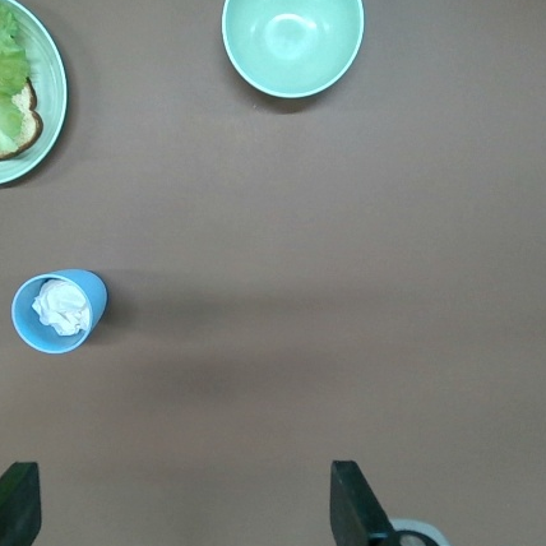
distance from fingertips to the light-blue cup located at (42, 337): 38 centimetres
